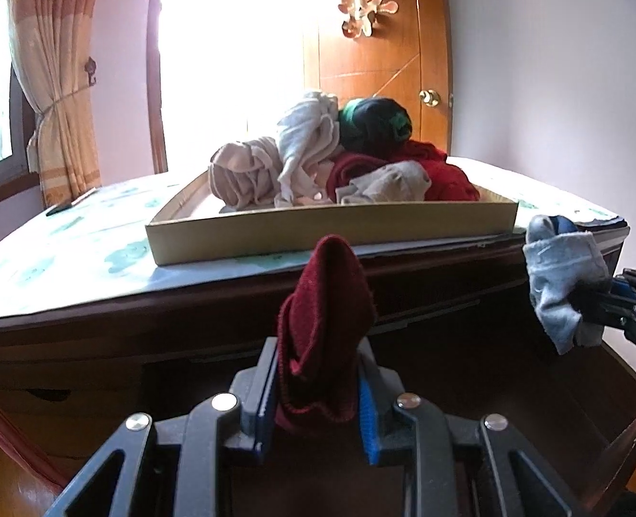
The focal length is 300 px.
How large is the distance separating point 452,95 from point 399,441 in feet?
3.801

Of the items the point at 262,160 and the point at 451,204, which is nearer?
the point at 451,204

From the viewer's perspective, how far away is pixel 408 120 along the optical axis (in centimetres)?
27.7

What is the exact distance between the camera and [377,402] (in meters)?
0.075

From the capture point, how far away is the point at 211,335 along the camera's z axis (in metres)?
0.163

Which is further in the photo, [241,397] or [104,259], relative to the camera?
[104,259]

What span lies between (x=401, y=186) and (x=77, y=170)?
1.072 metres

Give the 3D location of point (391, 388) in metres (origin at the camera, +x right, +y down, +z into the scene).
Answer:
(0.023, 0.040, 0.082)

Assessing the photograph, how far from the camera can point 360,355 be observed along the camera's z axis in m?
0.101

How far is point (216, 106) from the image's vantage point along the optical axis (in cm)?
124.2

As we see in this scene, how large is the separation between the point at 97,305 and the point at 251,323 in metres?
0.098

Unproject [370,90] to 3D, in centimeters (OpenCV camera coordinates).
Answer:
(21.9, -70.5, 106.7)

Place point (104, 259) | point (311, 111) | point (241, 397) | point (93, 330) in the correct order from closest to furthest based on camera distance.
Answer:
point (241, 397) < point (93, 330) < point (104, 259) < point (311, 111)

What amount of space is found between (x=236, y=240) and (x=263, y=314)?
0.051 m

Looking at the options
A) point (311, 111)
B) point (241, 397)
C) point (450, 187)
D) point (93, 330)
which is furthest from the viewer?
point (311, 111)

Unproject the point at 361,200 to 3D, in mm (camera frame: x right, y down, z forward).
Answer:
(34, -46, 227)

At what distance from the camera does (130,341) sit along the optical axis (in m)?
0.146

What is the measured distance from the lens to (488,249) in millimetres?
207

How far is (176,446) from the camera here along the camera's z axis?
5.9 centimetres

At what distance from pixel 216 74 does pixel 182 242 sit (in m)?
1.394

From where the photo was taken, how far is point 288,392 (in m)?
0.090

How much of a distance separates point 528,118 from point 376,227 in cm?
96.1

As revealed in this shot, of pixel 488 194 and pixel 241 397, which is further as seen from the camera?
pixel 488 194
